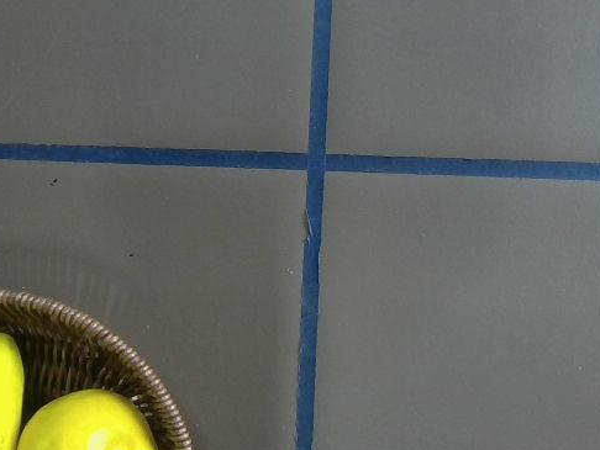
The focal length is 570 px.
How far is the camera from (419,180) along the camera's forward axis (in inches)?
12.96

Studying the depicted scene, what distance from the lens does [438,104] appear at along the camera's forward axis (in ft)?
1.069

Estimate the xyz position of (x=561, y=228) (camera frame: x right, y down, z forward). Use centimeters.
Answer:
(15.0, 0.2, 32.2)

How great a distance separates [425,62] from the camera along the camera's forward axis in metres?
0.325

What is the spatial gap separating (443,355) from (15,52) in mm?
315

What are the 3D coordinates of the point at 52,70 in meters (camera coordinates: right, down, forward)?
(-0.149, -0.093, 0.349)

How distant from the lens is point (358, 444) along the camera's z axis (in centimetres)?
34.1

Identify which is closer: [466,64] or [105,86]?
[466,64]

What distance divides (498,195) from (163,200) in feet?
0.646

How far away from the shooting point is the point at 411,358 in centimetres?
33.5

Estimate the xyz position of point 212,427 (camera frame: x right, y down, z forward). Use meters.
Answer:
(-0.053, 0.123, 0.349)

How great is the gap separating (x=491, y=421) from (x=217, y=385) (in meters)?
0.164

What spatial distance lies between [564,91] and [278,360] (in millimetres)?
228

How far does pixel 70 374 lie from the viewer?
348 mm

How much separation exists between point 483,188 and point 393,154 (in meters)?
0.055

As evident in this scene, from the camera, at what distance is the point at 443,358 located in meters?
0.333

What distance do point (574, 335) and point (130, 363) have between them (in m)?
0.249

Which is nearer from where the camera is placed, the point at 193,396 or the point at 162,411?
the point at 162,411

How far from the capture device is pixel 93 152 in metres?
0.349

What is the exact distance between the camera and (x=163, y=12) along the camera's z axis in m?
0.341
